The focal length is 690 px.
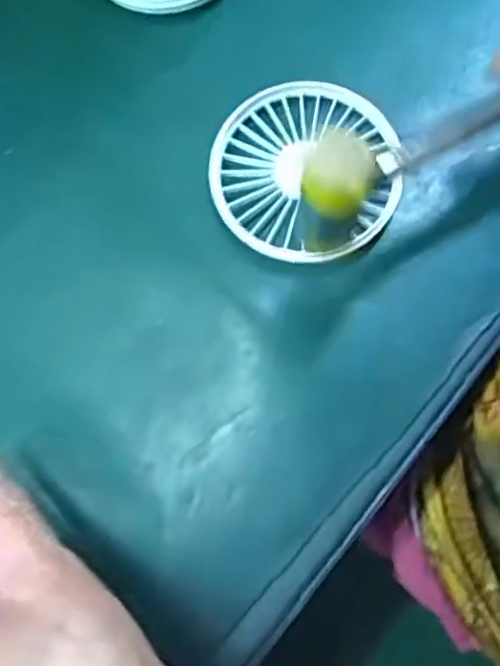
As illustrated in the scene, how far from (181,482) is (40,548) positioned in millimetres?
62

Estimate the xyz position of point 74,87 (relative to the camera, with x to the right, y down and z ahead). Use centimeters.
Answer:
(-9.0, -12.7, 34.4)

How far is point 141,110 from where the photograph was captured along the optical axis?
0.34 meters

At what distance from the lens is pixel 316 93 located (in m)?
0.32

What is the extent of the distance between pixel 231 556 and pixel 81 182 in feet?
0.59

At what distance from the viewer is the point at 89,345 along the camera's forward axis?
0.33 m

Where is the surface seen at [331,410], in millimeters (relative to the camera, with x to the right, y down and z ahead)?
(36, 31, 311)

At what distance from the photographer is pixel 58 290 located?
1.096 feet

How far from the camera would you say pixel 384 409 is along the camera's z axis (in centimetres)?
31.1

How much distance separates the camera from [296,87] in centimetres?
31.7

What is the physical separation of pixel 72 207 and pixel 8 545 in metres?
0.15

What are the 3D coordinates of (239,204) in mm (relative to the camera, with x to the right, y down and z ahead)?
(-5, -61, 318)

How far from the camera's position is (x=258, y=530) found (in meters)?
0.31

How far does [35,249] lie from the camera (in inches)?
13.20

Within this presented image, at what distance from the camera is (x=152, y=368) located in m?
0.32
